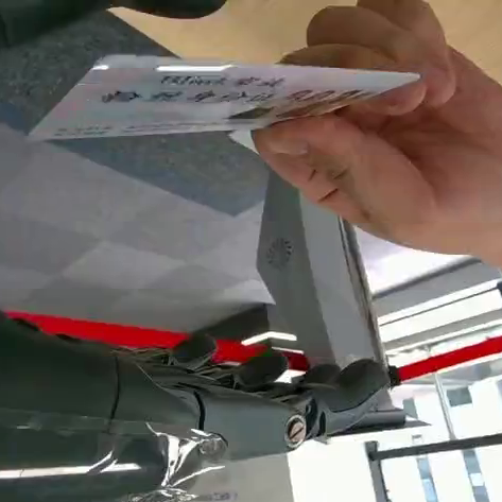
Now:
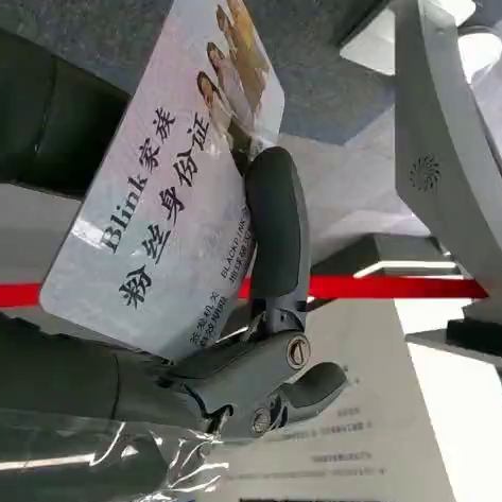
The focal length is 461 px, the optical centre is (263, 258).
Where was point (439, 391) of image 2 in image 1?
[306, 467]
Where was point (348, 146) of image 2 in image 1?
[240, 219]
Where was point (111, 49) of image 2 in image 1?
[13, 89]
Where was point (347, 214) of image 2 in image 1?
[240, 282]
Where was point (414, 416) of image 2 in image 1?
[278, 490]
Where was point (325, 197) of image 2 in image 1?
[218, 262]
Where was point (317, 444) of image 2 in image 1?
out of view
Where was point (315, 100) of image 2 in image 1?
[210, 172]
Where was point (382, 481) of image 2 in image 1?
out of view
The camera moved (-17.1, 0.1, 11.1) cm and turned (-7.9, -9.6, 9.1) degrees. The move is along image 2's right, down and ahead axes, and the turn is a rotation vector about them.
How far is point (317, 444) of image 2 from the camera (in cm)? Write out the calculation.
Match in image 1: out of view, so can't triangulate
Depth ≈ 358.4 cm
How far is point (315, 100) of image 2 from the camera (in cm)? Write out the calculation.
Match in image 1: (210, 172)
Lens distortion: small
Corrected for the turn = (210, 172) rotated by (7.9, 9.6, -9.1) degrees = (268, 109)
Disparity in x = 268 − 315 = -47 px
Pixels from centre = 268 − 263 = 5 px
Depth = (focal length × move right − pixels from centre × move ahead) ÷ disparity = (461 × (-17.1) − 5 × 11.1) ÷ (-47) = (-7883.1 − 55.5) ÷ (-47) = -7938.6 ÷ (-47) = 168.9 cm
